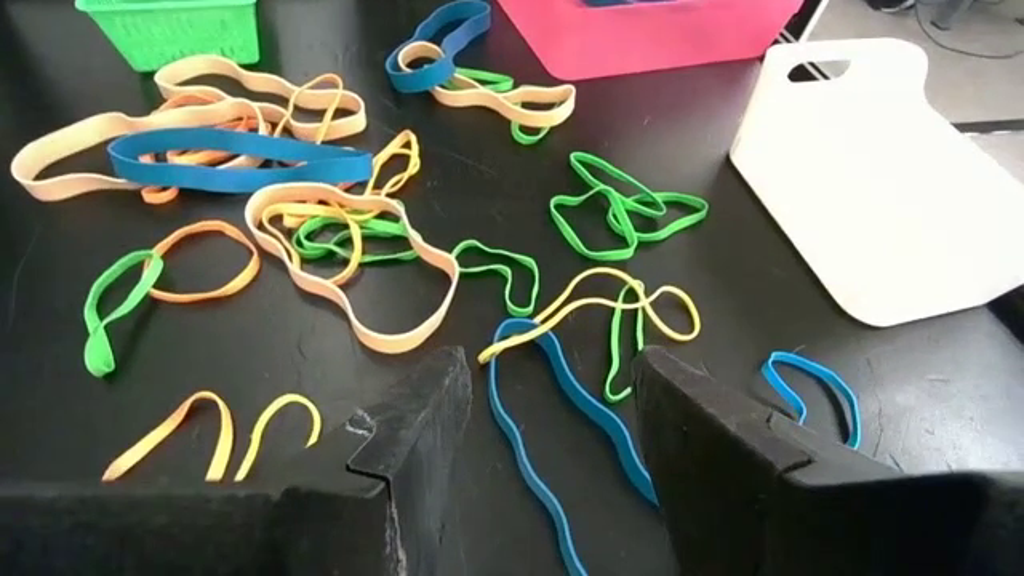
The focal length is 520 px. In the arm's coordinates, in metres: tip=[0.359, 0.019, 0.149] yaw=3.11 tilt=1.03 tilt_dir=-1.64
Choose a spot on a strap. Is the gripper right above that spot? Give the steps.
Strap: at (101, 365)
Where the gripper would land: (509, 540)
Error right in the image ≈ -0.199 m
Error up in the image ≈ 0.069 m
Image right, in the arm's axes = (cos(yaw), sin(yaw)) = (cos(3.11), sin(3.11)) = (-1.000, 0.032)
Image up, in the arm's axes = (-sin(yaw), cos(yaw)) = (-0.032, -1.000)
Move = error right · image right + error up · image up = -0.199 · (-1.000, 0.032) + 0.069 · (-0.032, -1.000) = (0.197, -0.075) m
Goal = tip + move = (0.359, 0.019) + (0.197, -0.075) = (0.556, -0.056) m
Length of the move = √(0.197² + (-0.075)²) = 0.211 m
Lined up (within 0.02 m)? 0.211 ≥ 0.02, so no
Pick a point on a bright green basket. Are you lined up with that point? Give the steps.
Bright green basket: at (165, 31)
Where the gripper would land: (509, 540)
Error right in the image ≈ -0.253 m
Error up in the image ≈ 0.317 m
Image right, in the arm's axes = (cos(yaw), sin(yaw)) = (cos(3.11), sin(3.11)) = (-1.000, 0.032)
Image up, in the arm's axes = (-sin(yaw), cos(yaw)) = (-0.032, -1.000)
Move = error right · image right + error up · image up = -0.253 · (-1.000, 0.032) + 0.317 · (-0.032, -1.000) = (0.243, -0.325) m
Goal = tip + move = (0.359, 0.019) + (0.243, -0.325) = (0.602, -0.306) m
Length of the move = √(0.243² + (-0.325)²) = 0.406 m
Lined up (within 0.02 m)? 0.406 ≥ 0.02, so no
